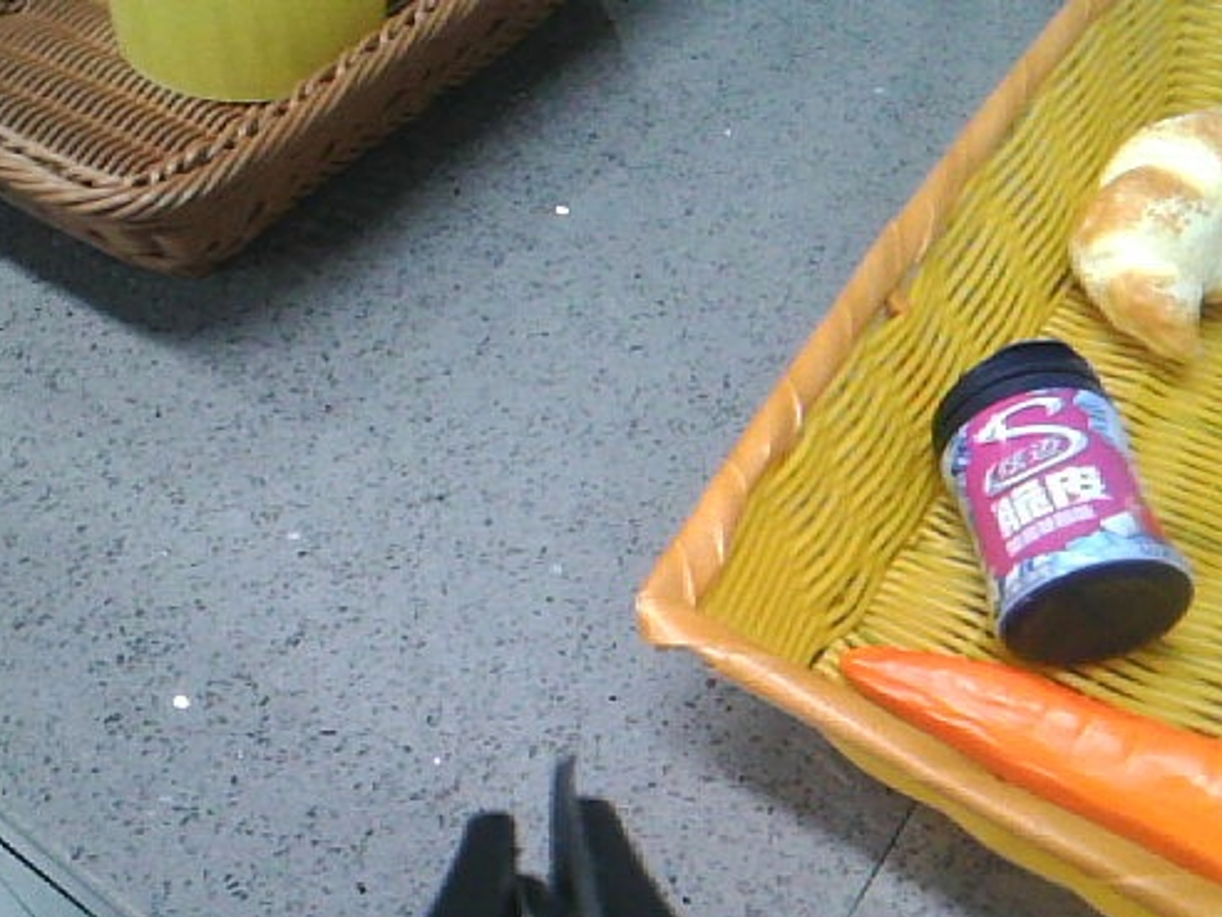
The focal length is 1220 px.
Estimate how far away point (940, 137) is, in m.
0.496
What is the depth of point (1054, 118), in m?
0.410
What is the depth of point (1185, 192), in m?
0.386
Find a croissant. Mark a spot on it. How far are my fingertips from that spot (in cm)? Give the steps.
Where the fingertips would meet: pixel (552, 903), depth ≈ 11.7 cm
Croissant: pixel (1205, 212), depth ≈ 38.5 cm
Ahead = object depth − fingertip depth = 38.5 − 11.7 = 26.8 cm
Right of the fingertips ≈ 21.0 cm
Down from the fingertips ≈ -14.3 cm
Total distance = √(ahead² + right² + down²) = √(26.8² + 21.0² + (-14.3)²) = 36.9 cm
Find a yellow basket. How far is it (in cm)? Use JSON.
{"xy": [823, 545], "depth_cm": 32.5}
